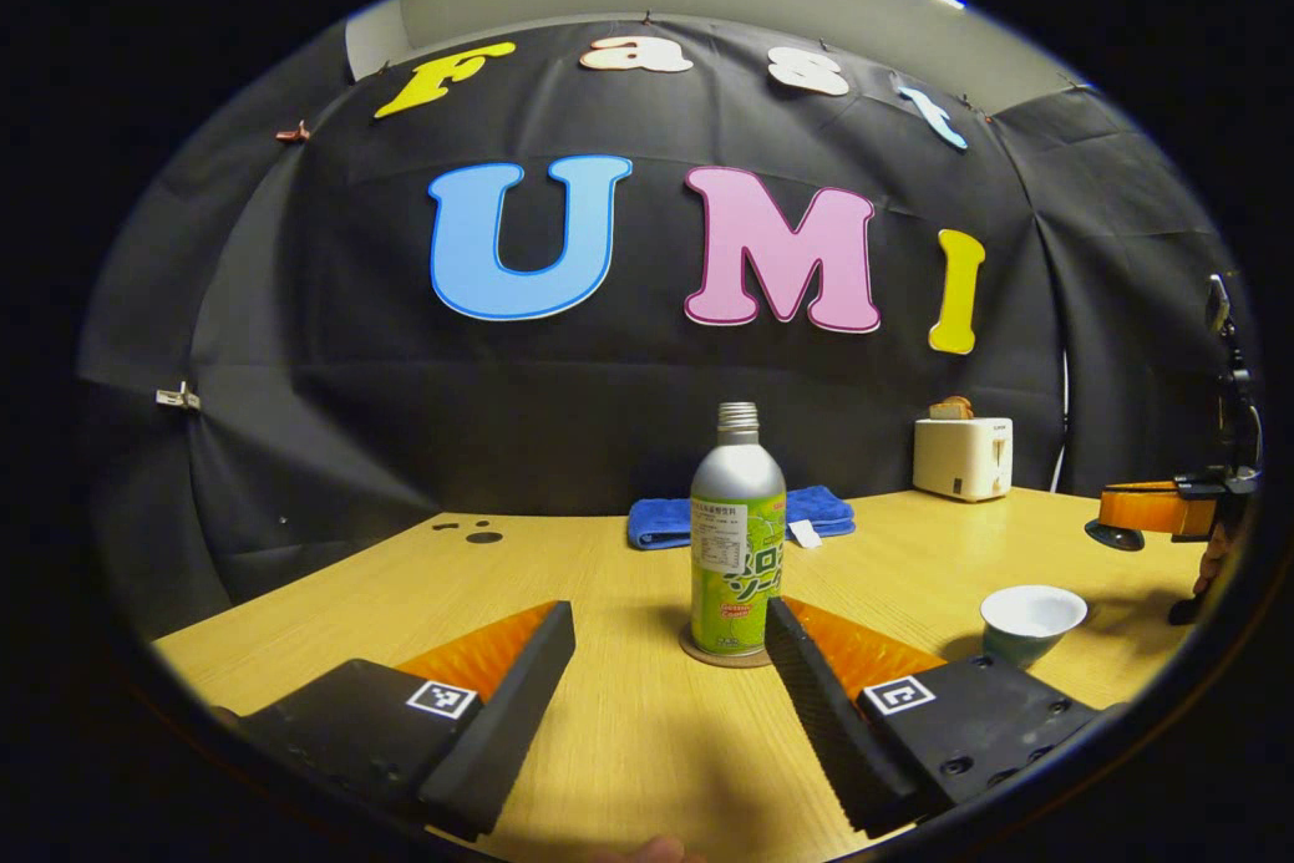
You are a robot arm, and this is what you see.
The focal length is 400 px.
<question>Would a 0.033 m slot accommodate the bottle widthwise? Write 1 for yes and 0 for no.</question>
<answer>0</answer>
<question>Which one is closer to the lens, the round brown coaster or the blue cloth, in this image?</question>
<answer>the round brown coaster</answer>
